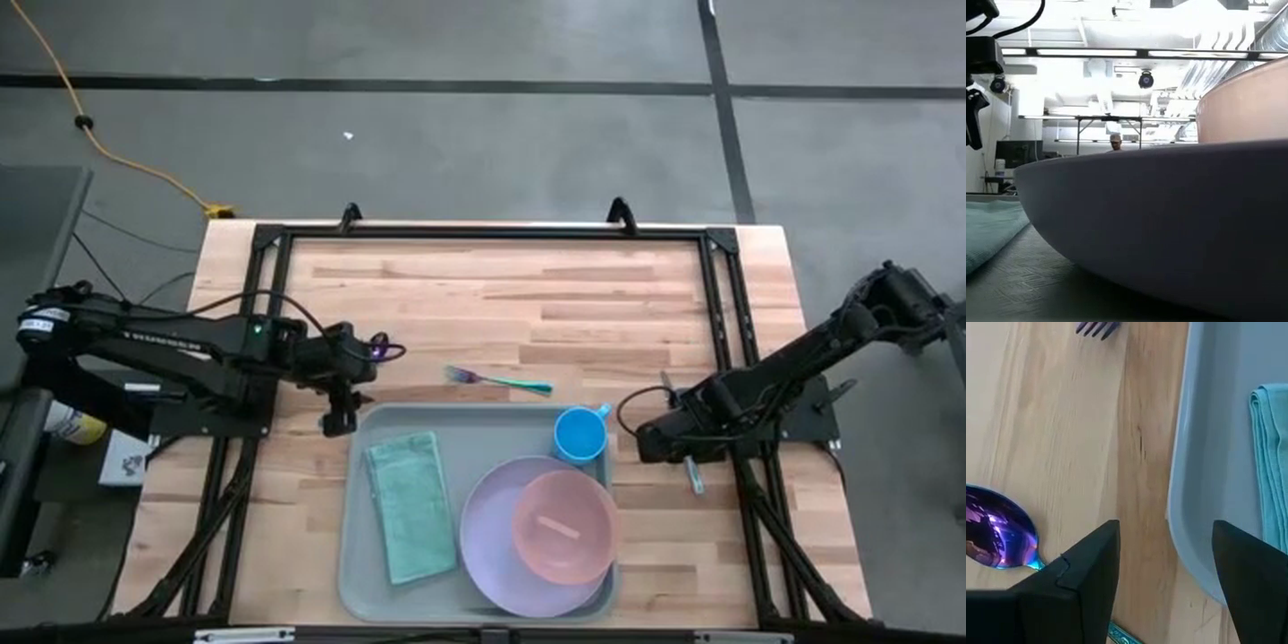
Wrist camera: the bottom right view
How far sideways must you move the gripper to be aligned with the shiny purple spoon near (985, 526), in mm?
103 millimetres left.
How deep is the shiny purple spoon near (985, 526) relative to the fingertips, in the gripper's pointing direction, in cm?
5 centimetres.
